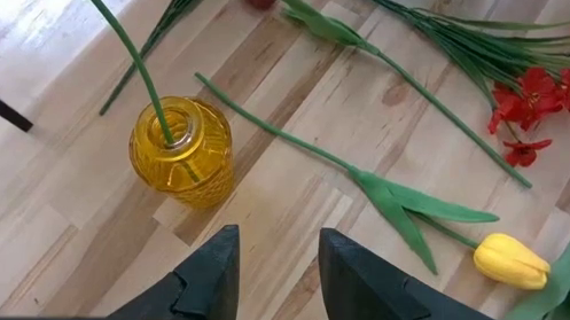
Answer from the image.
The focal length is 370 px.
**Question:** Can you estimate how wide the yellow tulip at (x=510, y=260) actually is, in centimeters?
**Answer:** Around 3.1cm across.

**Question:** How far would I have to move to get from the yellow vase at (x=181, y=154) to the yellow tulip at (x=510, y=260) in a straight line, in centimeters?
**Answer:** Roughly 23.8cm in a straight line.

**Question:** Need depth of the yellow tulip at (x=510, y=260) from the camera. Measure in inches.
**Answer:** Maybe 10.1in.

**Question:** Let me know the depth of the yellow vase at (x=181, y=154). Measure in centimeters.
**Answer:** I'd estimate 23.8cm.

